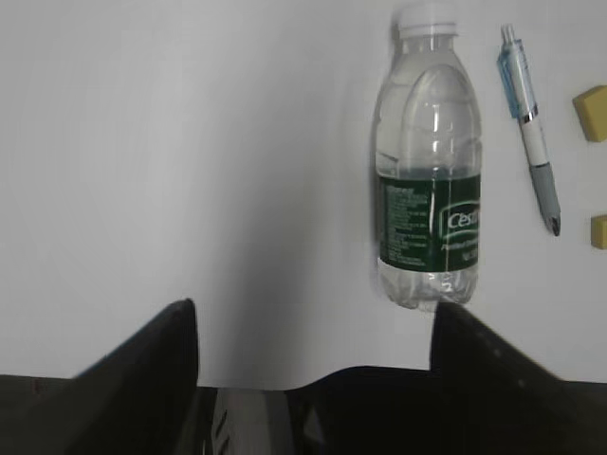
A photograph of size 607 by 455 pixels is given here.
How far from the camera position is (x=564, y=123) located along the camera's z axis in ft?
1.030

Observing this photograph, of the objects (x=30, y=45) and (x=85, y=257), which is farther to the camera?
(x=85, y=257)

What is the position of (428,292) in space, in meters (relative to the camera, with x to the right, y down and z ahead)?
(0.074, 0.048, 0.276)

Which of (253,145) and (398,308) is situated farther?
(398,308)

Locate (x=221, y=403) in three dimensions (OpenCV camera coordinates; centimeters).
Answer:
(-5.8, 13.6, 33.2)

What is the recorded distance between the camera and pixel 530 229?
0.328m

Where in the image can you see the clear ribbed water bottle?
(430, 161)

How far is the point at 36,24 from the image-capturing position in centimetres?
26.2

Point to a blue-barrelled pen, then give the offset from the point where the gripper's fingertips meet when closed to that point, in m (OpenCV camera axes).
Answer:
(529, 129), offset (0.144, -0.085, 0.184)

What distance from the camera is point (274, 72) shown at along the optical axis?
0.283m

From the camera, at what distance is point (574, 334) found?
0.352 metres

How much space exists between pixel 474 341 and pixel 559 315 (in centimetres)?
29.8

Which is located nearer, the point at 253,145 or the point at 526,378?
the point at 526,378

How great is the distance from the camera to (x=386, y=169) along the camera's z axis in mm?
272

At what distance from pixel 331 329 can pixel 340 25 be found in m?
0.199

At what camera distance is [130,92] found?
0.275 metres

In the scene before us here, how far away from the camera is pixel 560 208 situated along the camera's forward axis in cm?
32.6

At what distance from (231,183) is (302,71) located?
81 millimetres

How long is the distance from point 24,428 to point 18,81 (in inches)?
10.08
